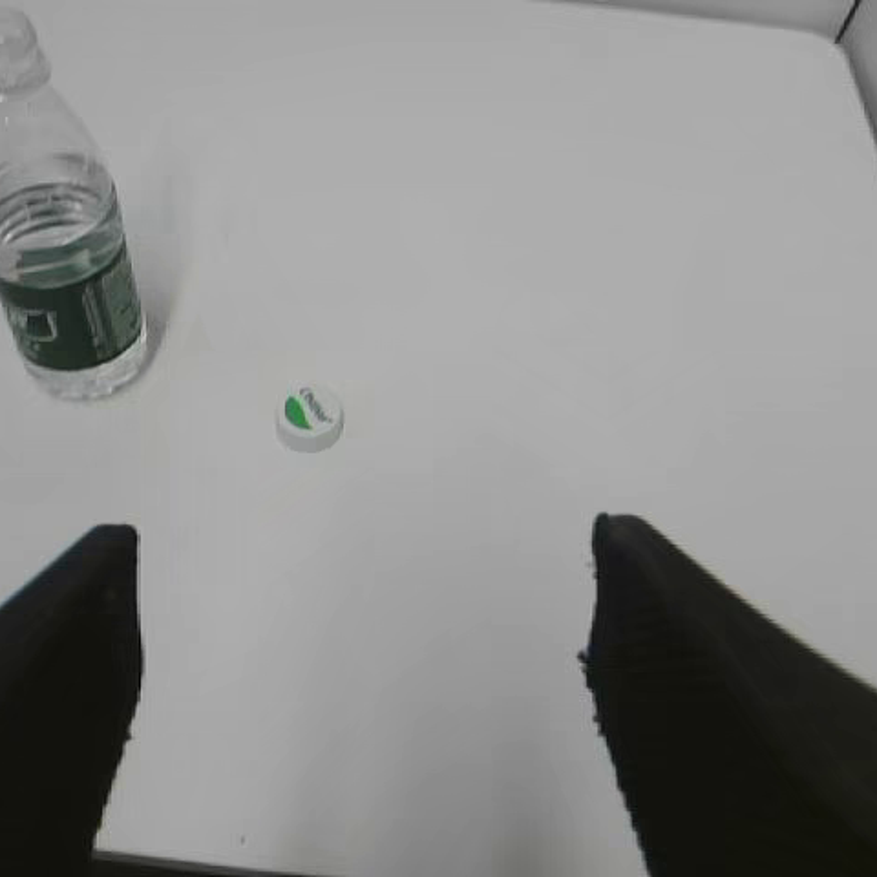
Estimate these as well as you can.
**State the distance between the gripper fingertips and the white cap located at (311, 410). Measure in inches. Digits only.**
12

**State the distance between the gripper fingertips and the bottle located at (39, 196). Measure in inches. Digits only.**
11

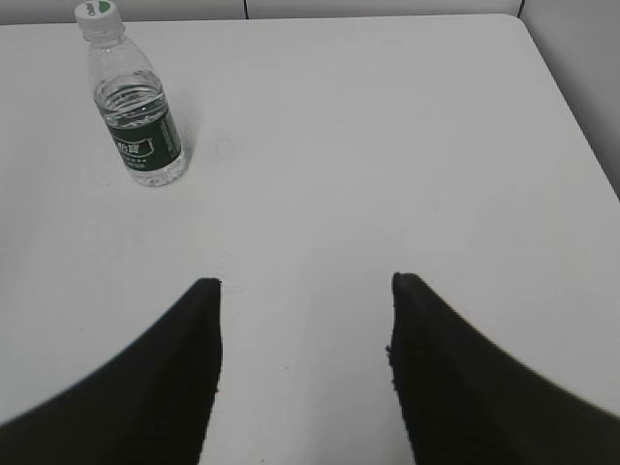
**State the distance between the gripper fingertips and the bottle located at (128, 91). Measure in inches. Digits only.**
12

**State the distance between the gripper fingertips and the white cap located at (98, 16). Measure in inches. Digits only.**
12

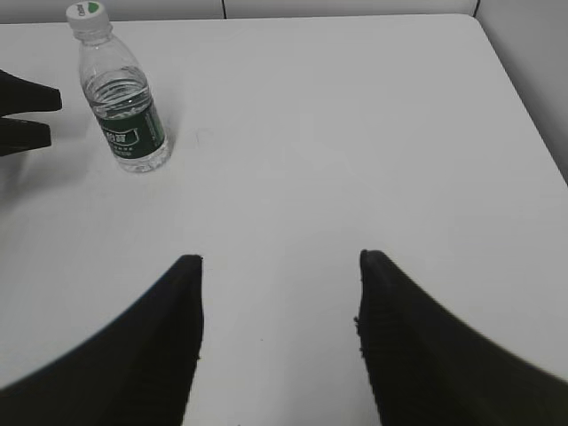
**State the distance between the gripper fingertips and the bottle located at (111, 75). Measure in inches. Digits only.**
12

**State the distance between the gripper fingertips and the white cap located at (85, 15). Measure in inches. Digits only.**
12

